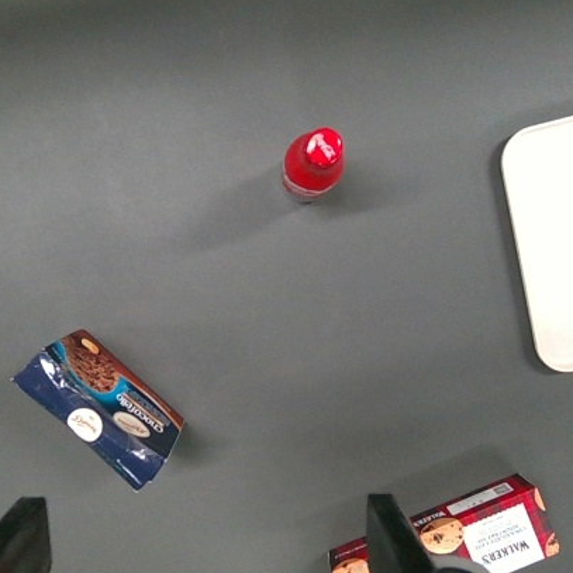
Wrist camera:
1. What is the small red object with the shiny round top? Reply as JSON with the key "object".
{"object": "bottle"}
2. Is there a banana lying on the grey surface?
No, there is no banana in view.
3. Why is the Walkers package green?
It's not green; it's red.
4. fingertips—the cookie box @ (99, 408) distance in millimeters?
337
